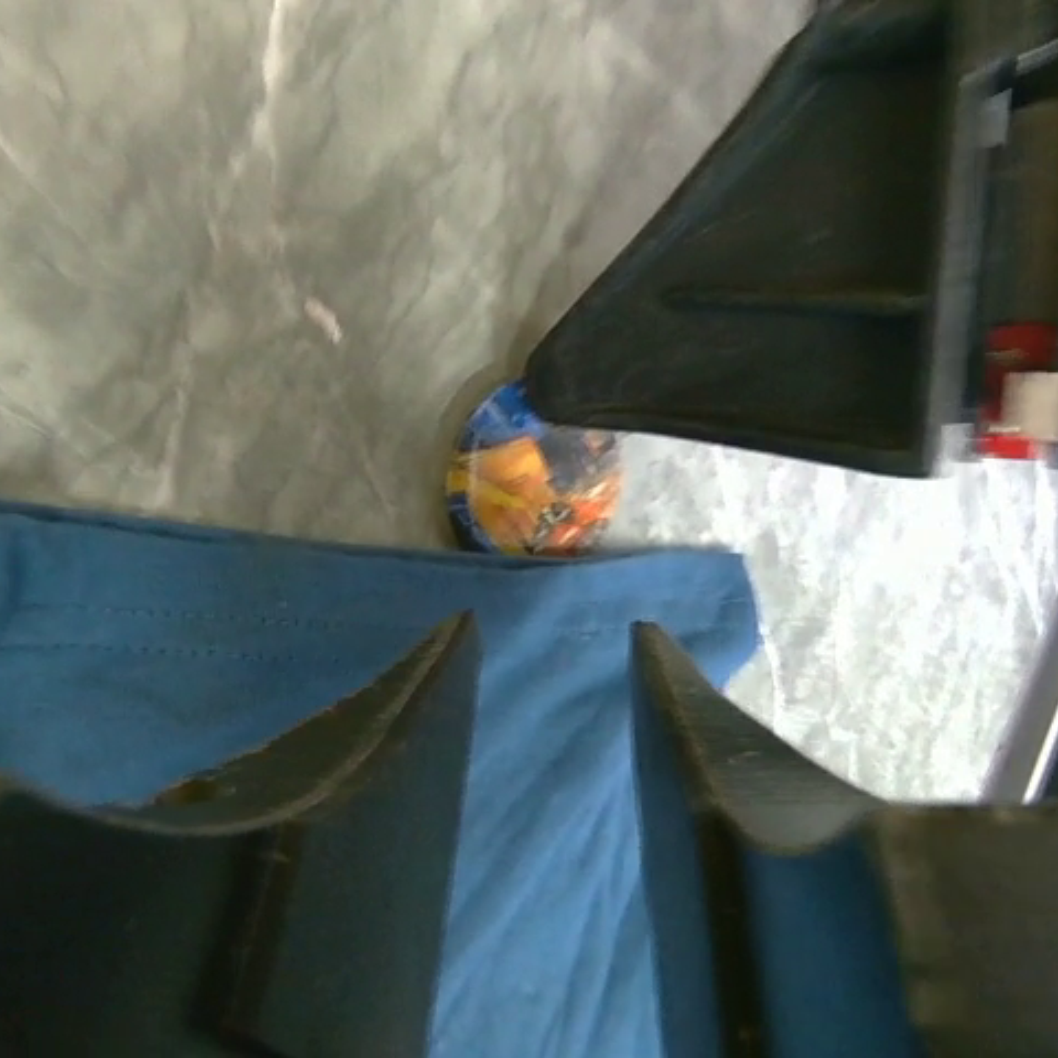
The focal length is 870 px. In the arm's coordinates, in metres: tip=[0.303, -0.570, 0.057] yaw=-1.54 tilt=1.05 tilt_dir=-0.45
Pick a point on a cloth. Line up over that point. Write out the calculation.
Cloth: at (91, 655)
Spot straight below the gripper: (454, 620)
Offset right in the picture ~ -0.066 m
Offset up in the picture ~ -0.001 m
Picture right, in the arm's axes = (cos(yaw), sin(yaw)) = (cos(-1.54), sin(-1.54)) = (0.031, -1.000)
Picture up, in the arm's axes = (-sin(yaw), cos(yaw)) = (1.000, 0.031)
Move = offset right * picture right + offset up * picture up = -0.066 * (0.031, -1.000) + (-0.001) * (1.000, 0.031) = (-0.003, 0.066) m
Target = tip + move = (0.303, -0.570) + (-0.003, 0.066) = (0.300, -0.504) m
Distance to move = sqrt((-0.003)**2 + 0.066**2) = 0.066 m
Lined up to begin with (within 0.02 m)? 0.066 >= 0.02, so no
